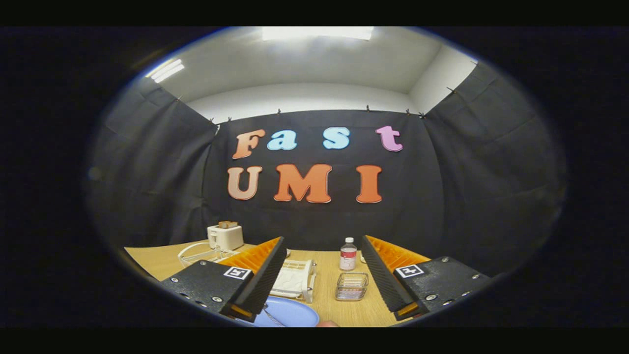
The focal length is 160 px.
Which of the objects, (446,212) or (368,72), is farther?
(368,72)

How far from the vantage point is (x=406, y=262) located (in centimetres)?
8.3

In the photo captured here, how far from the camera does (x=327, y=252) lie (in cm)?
79.4

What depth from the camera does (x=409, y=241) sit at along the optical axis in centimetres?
78.9

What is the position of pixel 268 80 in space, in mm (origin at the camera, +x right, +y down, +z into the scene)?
(-648, -1500, 1562)

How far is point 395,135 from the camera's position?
943 mm

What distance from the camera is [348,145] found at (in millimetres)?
954

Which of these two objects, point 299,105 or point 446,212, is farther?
point 299,105

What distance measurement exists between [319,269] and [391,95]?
7.132 ft

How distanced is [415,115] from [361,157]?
0.614 meters

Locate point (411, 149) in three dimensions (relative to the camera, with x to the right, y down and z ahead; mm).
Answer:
(601, -254, 910)

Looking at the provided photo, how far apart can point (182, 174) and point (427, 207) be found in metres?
1.649

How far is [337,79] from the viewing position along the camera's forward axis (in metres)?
1.625

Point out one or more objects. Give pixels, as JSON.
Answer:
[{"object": "wooden table", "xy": [153, 261]}]

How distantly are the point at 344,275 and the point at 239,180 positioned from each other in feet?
2.894

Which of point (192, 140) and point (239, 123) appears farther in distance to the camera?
point (239, 123)

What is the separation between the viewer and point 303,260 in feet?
2.270

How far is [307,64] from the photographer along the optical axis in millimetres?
1380
